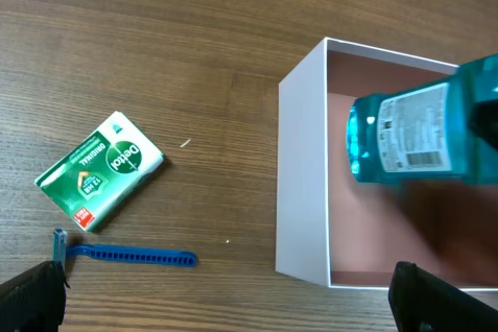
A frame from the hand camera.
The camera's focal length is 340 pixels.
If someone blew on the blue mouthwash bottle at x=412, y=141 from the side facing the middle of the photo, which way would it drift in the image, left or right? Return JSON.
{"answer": "right"}
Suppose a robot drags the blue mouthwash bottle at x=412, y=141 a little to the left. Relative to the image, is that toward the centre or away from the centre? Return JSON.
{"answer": "toward the centre"}
